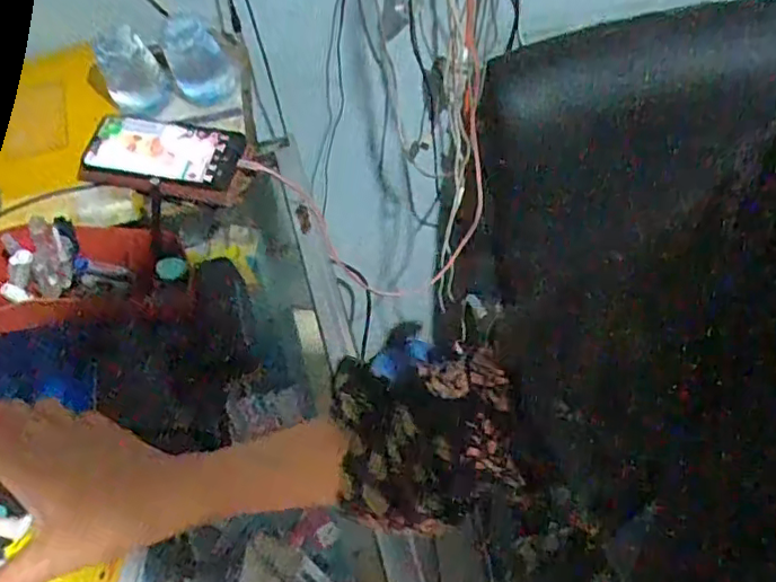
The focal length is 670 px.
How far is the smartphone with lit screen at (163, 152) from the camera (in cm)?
70.4
